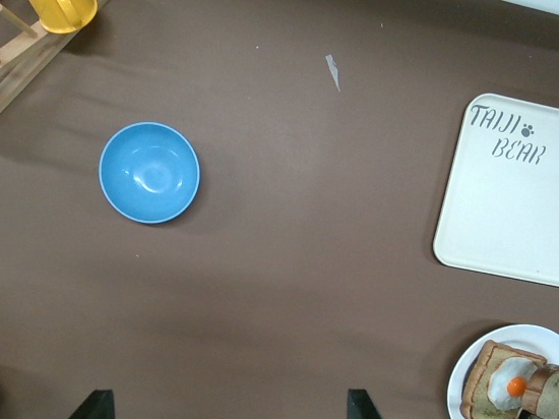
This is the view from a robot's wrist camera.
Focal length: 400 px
Tell me the width of the blue bowl in the real world.
(A) 0.467 meters (B) 0.251 meters (C) 0.135 meters
C
What's the end-to-end length of the egg slice?
(A) 0.291 meters (B) 0.088 meters (C) 0.160 meters
B
Compute the depth of the blue bowl in camera coordinates.
(A) 0.562 meters (B) 0.261 meters (C) 0.122 meters (D) 1.208 meters
A
